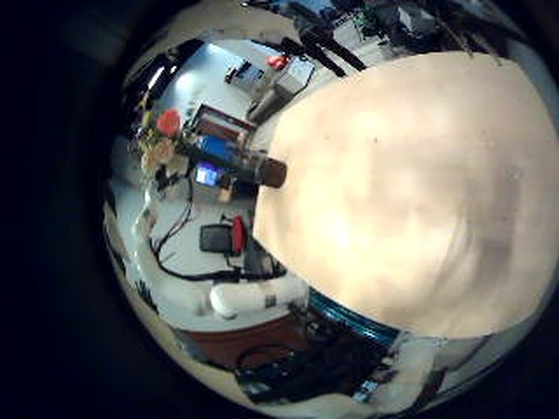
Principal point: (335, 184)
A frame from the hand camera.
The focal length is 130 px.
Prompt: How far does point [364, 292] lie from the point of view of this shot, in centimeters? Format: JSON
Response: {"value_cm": 23.8}

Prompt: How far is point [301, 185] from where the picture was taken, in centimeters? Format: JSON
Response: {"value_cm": 44.5}

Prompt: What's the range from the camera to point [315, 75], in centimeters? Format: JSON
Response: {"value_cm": 225.8}

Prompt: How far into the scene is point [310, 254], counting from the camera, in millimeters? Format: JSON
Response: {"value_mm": 356}

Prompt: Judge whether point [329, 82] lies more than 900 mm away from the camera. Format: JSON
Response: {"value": true}

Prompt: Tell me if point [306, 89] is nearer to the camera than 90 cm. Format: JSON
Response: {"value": false}

